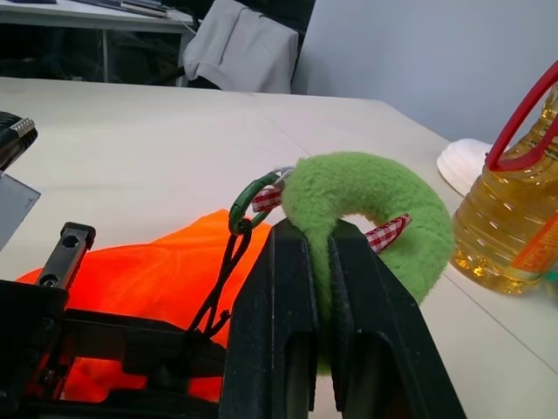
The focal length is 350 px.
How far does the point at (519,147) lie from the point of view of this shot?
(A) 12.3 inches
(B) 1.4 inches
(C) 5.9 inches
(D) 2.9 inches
A
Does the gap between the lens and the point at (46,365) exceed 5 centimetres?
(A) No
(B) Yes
B
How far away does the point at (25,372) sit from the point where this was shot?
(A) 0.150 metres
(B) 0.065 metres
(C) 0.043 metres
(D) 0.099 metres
D
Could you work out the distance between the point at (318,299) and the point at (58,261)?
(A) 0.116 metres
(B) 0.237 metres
A
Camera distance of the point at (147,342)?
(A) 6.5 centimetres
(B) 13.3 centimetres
B
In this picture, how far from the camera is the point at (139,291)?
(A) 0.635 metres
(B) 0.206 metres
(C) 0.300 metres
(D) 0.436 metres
B
